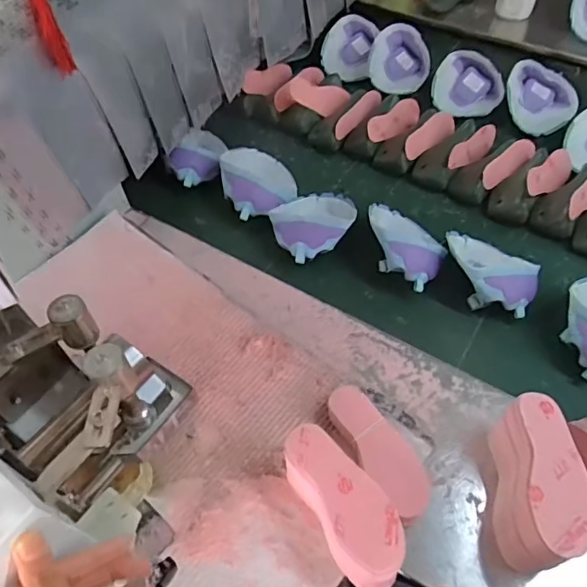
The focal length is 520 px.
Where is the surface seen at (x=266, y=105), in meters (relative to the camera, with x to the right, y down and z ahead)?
(-0.052, -0.356, 0.981)

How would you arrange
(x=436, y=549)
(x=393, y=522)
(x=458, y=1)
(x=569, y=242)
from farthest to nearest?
(x=458, y=1) > (x=569, y=242) > (x=436, y=549) > (x=393, y=522)

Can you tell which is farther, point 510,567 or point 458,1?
point 458,1

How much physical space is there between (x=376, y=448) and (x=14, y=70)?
581mm

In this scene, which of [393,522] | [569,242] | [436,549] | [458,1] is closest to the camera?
[393,522]

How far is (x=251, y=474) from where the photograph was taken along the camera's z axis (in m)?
0.567

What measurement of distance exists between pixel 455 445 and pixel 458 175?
45.0cm

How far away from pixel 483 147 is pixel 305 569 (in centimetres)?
73.9

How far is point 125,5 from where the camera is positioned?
0.668 meters

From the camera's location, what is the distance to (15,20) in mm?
557

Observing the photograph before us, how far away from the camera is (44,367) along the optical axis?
1.678ft

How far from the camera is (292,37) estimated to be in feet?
3.248

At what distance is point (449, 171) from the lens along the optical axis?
0.840 m

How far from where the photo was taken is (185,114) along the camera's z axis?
0.834 metres

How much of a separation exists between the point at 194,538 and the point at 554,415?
38.5cm

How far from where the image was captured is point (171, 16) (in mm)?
738

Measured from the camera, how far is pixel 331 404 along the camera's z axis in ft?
1.918

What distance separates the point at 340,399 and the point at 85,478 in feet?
0.890

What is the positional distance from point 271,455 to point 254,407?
6.3 cm

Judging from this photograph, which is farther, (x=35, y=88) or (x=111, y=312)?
(x=111, y=312)

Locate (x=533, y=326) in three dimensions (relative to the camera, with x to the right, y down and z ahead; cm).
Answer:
(32.4, 4.4, 69.8)

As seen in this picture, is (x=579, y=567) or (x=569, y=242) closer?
(x=579, y=567)

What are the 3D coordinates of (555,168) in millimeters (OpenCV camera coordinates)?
(421, -201, 833)
